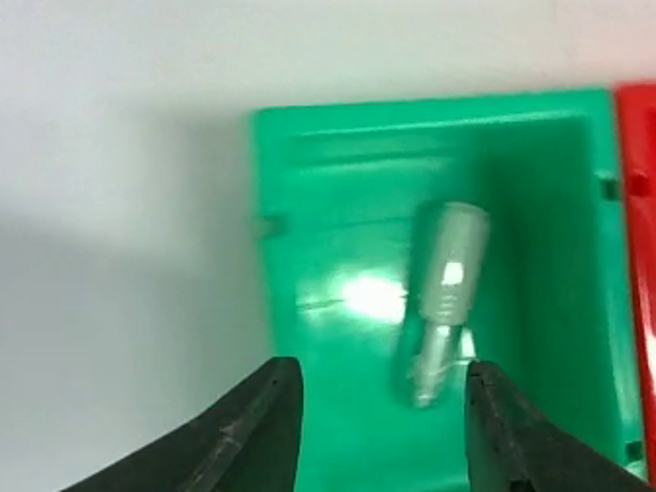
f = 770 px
Q1. What's the straight distance from the spot at pixel column 194, row 408 over to the spot at pixel column 138, row 14?
A) 151 mm B) 307 mm
A1. A

Q2. Quick one: depth of the spot at pixel column 138, row 14?
A) 303 mm B) 147 mm
A2. A

Q3. How far are the spot at pixel column 200, row 257 and the spot at pixel column 582, row 279 from each other?
A) 203 mm B) 287 mm C) 144 mm
A3. C

